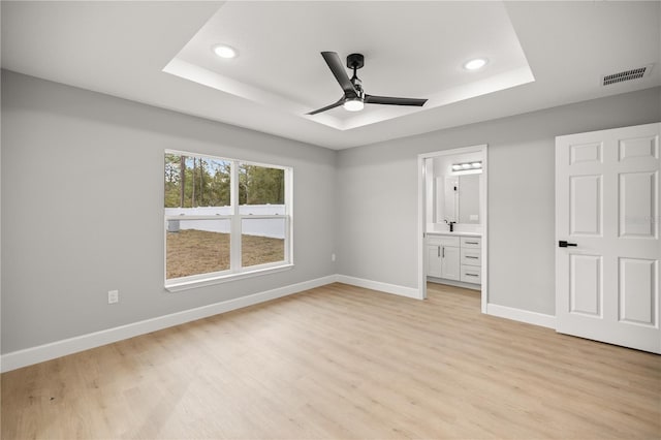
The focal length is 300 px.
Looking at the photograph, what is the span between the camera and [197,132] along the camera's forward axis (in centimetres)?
366

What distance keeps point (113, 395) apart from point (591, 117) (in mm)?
5031

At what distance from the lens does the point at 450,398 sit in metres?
2.09

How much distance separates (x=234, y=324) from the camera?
11.3 feet

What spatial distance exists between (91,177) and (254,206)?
196 centimetres

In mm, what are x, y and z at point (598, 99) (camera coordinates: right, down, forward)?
(2834, -1272, 3141)

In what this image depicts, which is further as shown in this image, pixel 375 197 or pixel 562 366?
pixel 375 197

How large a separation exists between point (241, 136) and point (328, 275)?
2847 millimetres

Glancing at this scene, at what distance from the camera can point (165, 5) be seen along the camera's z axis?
1.75m

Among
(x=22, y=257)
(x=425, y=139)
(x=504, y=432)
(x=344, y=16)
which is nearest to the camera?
(x=504, y=432)

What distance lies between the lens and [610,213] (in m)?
2.95

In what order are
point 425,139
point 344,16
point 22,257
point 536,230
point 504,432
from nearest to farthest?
point 504,432
point 344,16
point 22,257
point 536,230
point 425,139

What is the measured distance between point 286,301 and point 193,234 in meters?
1.62

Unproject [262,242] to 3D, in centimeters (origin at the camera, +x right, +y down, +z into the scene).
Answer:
(-104, 34, 458)

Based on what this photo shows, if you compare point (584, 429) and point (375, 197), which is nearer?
point (584, 429)

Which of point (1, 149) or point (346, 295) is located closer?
point (1, 149)

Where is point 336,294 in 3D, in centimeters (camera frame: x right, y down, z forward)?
(9, 119, 473)

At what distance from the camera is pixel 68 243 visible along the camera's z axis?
2740 mm

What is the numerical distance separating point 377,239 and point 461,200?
6.58ft

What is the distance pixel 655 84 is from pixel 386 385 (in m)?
3.70

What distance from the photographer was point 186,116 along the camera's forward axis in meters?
3.56

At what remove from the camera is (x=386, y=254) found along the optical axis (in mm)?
4965

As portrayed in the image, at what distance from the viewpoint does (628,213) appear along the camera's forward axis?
2.88 metres
